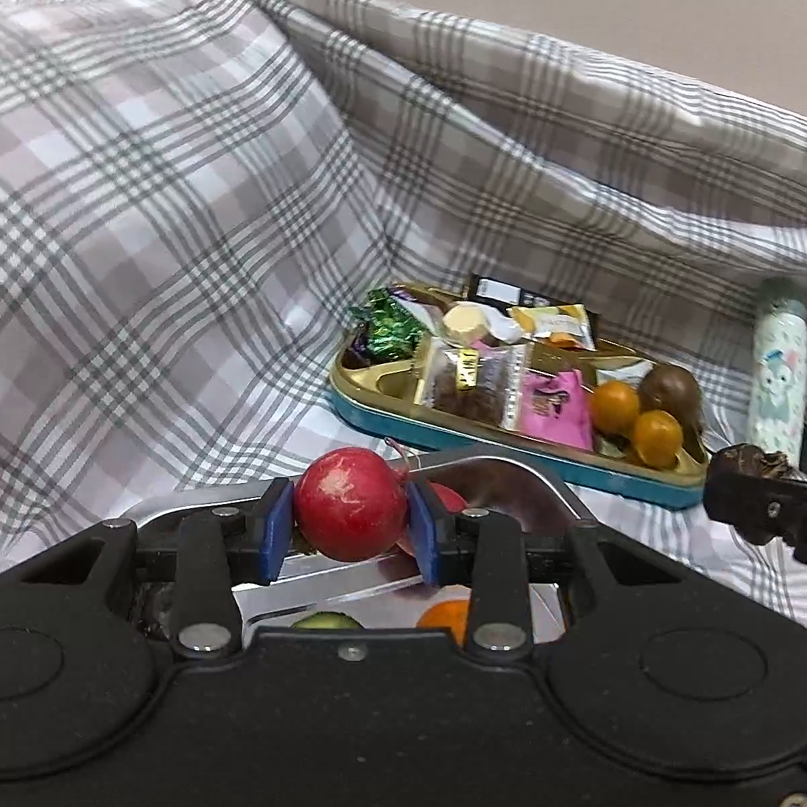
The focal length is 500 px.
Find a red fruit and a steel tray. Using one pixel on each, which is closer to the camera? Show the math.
Red fruit: at (350, 505), depth ≈ 13.5 cm
Steel tray: at (384, 593), depth ≈ 23.5 cm
Compare the depths: 13.5 < 23.5
Closer: red fruit
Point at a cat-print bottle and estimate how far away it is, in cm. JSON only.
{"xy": [779, 379], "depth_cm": 35.0}
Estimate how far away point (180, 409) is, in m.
0.298
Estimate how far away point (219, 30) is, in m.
0.368
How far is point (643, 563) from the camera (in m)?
0.077
